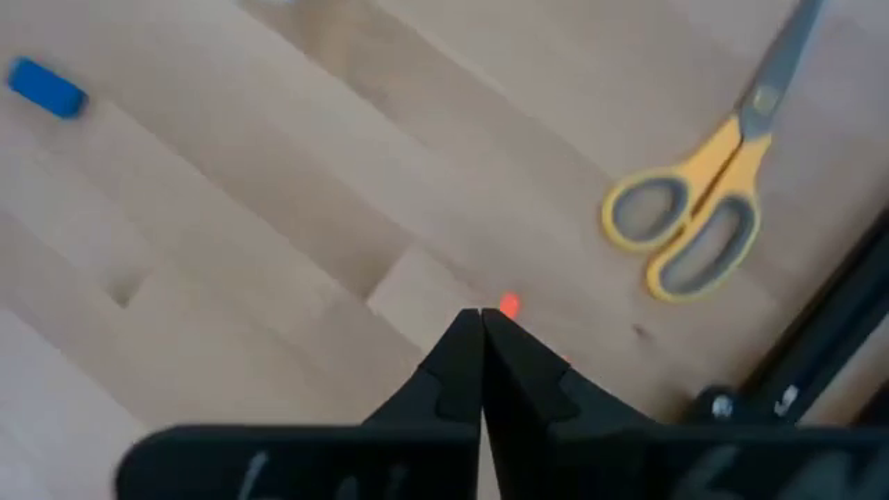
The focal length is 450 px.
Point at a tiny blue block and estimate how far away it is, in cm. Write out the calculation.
Position in the image: (35, 82)
Endpoints: (12, 68), (81, 110)
Apparent size = sqrt((81 - 12)^2 + (110 - 68)^2) = 81 px
Real size ≈ 4.9 cm
Depth = focal length * real size / apparent size = 450 * 4.9 / 81 = 27.2 cm
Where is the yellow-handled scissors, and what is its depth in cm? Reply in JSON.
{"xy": [709, 182], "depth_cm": 23.2}
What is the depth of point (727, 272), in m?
0.232
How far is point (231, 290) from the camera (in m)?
0.265
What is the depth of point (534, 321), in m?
0.245
